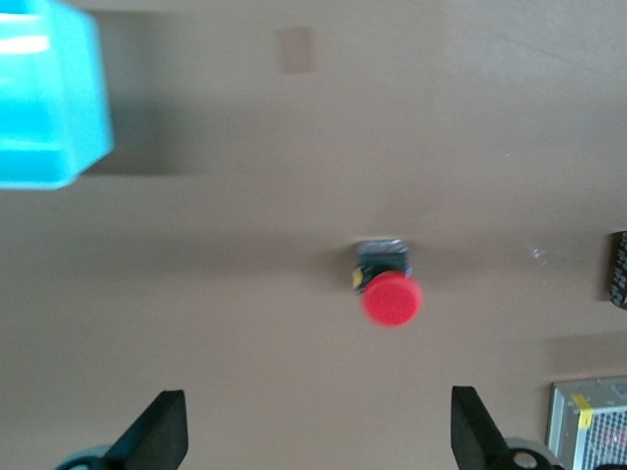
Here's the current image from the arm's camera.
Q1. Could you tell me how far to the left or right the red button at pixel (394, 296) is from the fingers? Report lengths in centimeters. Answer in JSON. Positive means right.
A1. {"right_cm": 3.9}

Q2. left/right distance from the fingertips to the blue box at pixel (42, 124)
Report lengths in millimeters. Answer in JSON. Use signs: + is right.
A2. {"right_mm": -207}

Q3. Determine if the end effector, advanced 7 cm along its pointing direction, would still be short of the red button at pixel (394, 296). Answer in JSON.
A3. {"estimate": true}

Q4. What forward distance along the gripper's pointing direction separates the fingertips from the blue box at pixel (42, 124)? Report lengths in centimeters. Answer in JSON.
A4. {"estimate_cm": 16.1}

